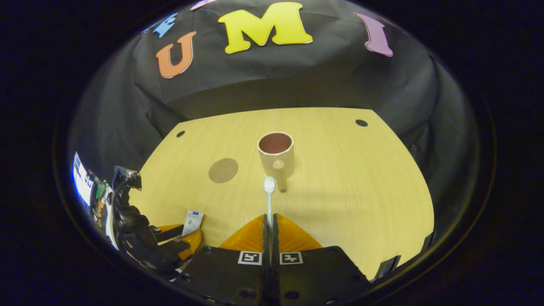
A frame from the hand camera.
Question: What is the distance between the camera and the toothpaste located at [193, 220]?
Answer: Maybe 23.9 centimeters.

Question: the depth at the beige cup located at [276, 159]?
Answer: Maybe 25.6 centimeters.

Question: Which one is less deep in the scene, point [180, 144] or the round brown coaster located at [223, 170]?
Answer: The round brown coaster located at [223, 170] is closer to the camera.

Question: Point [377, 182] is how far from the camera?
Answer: It's roughly 26.1 centimeters from the lens.

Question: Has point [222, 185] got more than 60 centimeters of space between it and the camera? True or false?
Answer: false

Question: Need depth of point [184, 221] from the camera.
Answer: 25.0 centimeters or so.

